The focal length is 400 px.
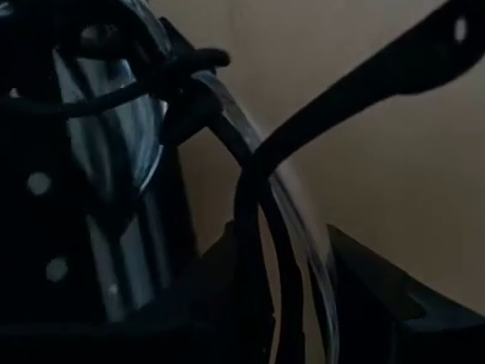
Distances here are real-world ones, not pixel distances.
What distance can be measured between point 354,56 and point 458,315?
95mm

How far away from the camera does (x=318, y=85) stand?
0.458 feet

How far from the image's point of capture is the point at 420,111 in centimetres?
12.3

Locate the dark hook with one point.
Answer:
(187, 68)

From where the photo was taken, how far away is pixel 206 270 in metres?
0.08

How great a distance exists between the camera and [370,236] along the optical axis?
13.8 centimetres

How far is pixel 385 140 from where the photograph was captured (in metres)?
0.13

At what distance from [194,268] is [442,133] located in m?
0.09

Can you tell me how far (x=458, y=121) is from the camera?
11.7cm

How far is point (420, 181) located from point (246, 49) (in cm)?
8.0

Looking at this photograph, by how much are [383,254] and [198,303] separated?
9.1cm

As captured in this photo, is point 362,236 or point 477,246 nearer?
point 477,246

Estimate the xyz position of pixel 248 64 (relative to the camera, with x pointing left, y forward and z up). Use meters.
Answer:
(-0.002, 0.154, 0.046)

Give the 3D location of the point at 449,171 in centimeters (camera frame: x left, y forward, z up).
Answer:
(-6.4, 12.1, 0.3)

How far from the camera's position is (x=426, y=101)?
0.399ft

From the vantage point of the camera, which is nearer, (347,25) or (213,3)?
(347,25)

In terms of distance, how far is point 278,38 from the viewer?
0.477 ft

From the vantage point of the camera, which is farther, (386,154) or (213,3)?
(213,3)
